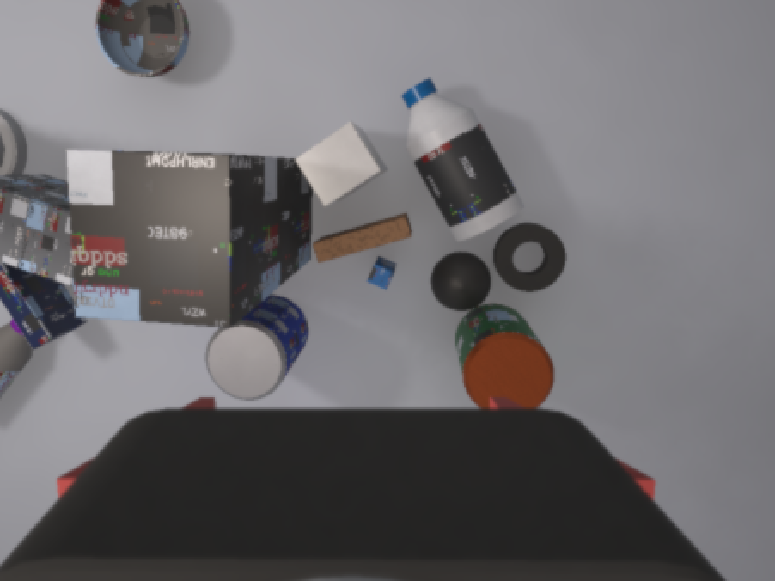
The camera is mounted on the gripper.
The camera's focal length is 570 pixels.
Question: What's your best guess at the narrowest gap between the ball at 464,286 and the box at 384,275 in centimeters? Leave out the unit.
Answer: 3

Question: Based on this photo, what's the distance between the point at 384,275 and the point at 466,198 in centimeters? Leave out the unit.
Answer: 10

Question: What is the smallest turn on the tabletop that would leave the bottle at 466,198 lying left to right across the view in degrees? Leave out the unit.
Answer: 61

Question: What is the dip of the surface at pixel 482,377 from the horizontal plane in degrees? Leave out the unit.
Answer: 0

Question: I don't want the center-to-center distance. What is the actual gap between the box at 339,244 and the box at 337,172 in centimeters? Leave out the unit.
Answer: 3

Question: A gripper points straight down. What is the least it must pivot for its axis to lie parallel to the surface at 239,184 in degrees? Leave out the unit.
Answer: 0

